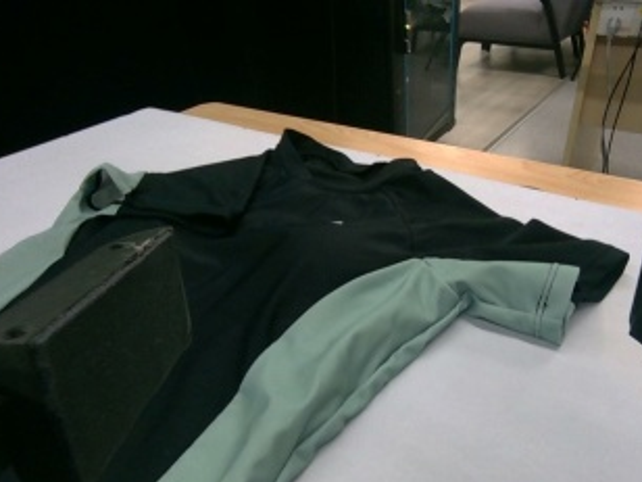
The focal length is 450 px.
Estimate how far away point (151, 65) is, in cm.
117.1
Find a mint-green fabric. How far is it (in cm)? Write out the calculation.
Location: (357, 339)
Edge pixels: (175, 463), (544, 264)
Size in pixels = sqrt((544 - 175)^2 + (463 - 264)^2) = 419 px
Real size ≈ 21.6 cm
Depth = focal length * real size / size in pixels = 450 * 21.6 / 419 = 23.2 cm
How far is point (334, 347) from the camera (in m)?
0.228
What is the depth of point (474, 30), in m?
3.124
